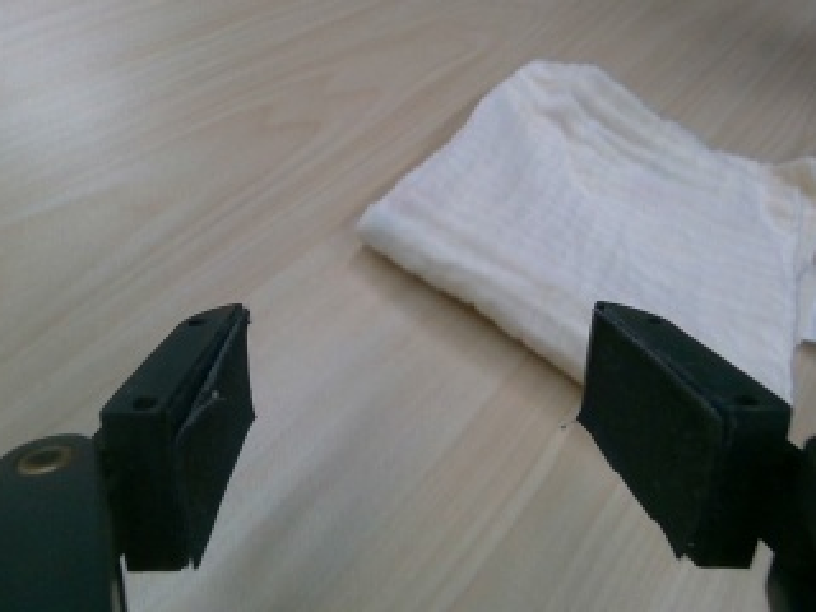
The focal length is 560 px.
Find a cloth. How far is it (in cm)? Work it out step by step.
Position in the image: (577, 207)
Endpoints: (429, 159), (804, 314)
Size in pixels = √((804 − 429)² + (314 − 159)²) = 406 px
Real size ≈ 16.8 cm
Distance = focal length × real size ÷ size in pixels = 560 × 16.8 ÷ 406 = 23.2 cm
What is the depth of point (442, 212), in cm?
21.7
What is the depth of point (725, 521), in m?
0.069
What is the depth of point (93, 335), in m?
0.172
